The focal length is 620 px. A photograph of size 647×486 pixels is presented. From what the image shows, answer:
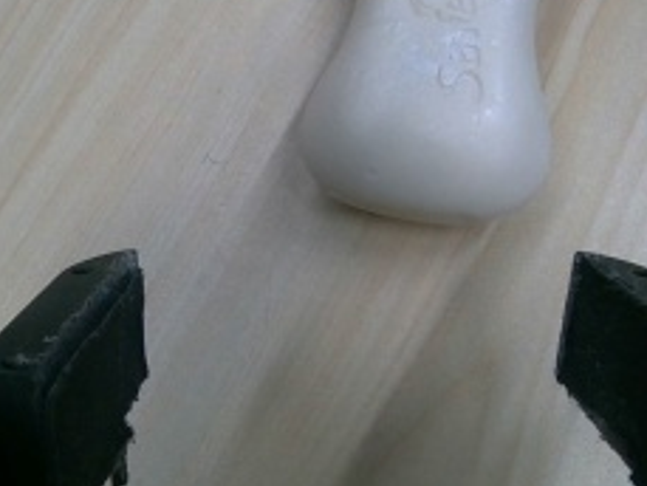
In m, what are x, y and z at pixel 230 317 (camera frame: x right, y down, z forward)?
(-0.022, 0.018, 0.143)

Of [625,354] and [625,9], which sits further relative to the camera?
[625,9]

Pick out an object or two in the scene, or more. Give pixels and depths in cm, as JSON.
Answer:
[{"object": "soap", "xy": [450, 69], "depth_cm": 12.1}]

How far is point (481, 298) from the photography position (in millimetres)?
141

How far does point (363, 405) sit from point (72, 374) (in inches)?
3.09

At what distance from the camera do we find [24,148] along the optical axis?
158 millimetres

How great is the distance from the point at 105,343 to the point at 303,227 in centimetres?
7.3

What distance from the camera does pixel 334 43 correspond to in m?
0.160

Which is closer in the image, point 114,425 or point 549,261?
point 114,425

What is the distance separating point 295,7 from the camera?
0.537 feet

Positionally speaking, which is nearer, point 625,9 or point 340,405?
point 340,405

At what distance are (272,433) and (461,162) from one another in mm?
71

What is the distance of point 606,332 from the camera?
0.089 m

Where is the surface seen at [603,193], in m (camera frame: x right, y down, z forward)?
(0.065, -0.011, 0.145)

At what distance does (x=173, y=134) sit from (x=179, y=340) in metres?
0.053

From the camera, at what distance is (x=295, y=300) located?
0.143 meters

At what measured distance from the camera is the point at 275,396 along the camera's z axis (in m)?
0.138

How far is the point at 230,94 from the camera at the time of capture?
158 millimetres
